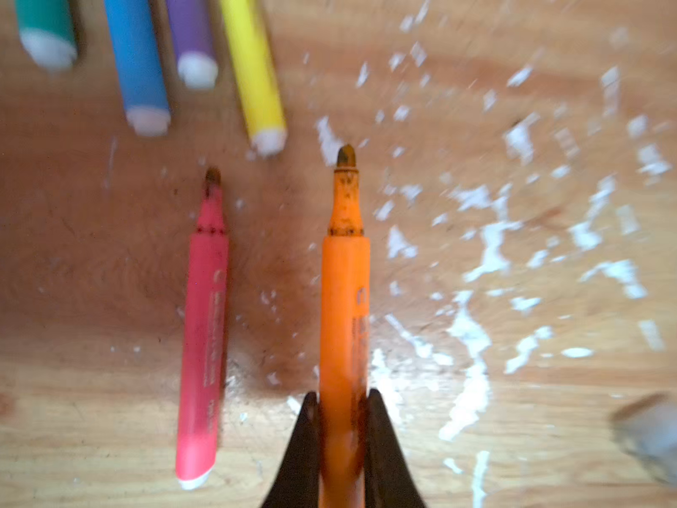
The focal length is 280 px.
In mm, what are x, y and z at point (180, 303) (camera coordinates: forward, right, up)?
(127, -70, -20)

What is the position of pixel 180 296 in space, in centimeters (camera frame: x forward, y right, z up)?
(12.6, -7.0, -1.7)

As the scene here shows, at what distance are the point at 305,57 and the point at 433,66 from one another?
6.1 centimetres

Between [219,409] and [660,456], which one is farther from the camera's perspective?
[660,456]

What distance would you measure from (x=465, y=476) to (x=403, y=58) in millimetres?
198

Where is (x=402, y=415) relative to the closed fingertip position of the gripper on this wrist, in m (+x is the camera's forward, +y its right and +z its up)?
(0.048, 0.033, -0.027)

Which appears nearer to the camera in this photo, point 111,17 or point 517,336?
point 111,17

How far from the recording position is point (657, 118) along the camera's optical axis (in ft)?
0.503

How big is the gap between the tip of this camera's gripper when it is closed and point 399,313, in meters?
0.058

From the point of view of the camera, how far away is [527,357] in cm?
15.1

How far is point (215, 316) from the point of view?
0.118 metres

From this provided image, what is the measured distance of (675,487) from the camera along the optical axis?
0.169m

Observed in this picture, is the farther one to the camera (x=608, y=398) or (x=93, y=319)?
(x=608, y=398)

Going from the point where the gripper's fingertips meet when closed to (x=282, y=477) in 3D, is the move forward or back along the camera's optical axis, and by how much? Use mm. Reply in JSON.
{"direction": "back", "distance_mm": 36}

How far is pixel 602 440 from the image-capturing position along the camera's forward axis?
0.160 m

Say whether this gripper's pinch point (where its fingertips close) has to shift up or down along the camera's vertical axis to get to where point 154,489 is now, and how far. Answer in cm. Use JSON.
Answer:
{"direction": "down", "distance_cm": 5.1}

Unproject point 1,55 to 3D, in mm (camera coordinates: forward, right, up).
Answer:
(110, -135, 74)

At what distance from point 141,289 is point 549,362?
0.203 m

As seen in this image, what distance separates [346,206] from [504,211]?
10.7 cm

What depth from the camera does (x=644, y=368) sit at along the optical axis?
16.1 centimetres

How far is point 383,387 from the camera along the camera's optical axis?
0.141m

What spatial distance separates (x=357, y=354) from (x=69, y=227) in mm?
130

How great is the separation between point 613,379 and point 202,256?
22.0cm

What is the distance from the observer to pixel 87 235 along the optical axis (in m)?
0.120

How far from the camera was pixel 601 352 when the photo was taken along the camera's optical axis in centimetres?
15.7
